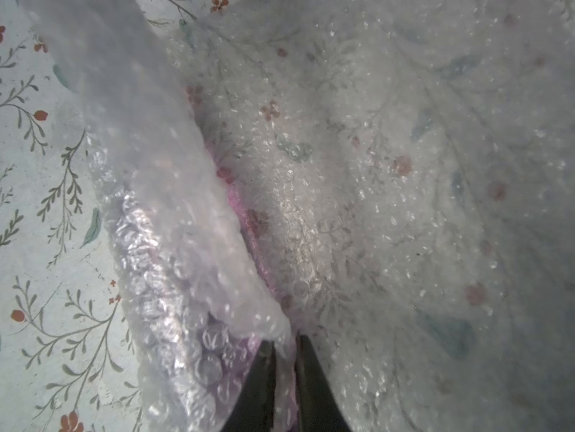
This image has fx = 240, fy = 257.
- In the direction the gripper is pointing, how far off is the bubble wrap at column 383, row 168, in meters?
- 0.079 meters or so.
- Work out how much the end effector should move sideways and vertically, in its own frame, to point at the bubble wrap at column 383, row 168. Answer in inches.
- The gripper should go 2.2 inches right and 1.7 inches up.
